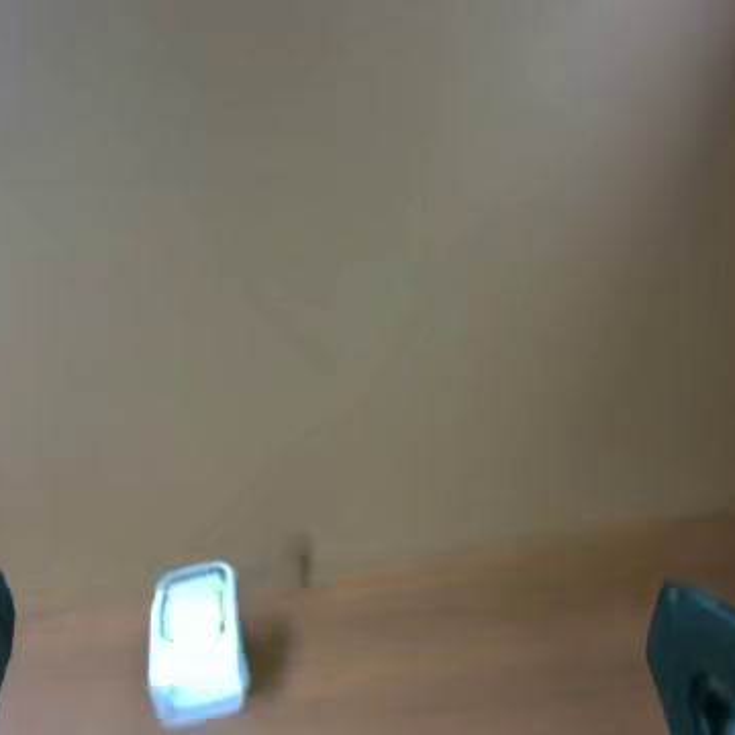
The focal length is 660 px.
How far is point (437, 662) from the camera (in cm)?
66.0
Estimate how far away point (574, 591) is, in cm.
71.1
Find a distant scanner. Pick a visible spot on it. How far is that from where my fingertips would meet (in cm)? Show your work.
Where the fingertips would meet: pixel (329, 608), depth ≈ 9.5 cm
Distant scanner: pixel (194, 644), depth ≈ 66.6 cm
Ahead = object depth - fingertip depth = 66.6 - 9.5 = 57.1 cm
Right of the fingertips ≈ -13.7 cm
Down from the fingertips ≈ 24.6 cm
Distance = sqrt(ahead^2 + right^2 + down^2) = sqrt(57.1^2 + (-13.7)^2 + 24.6^2) = 63.7 cm
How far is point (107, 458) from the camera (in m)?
0.777
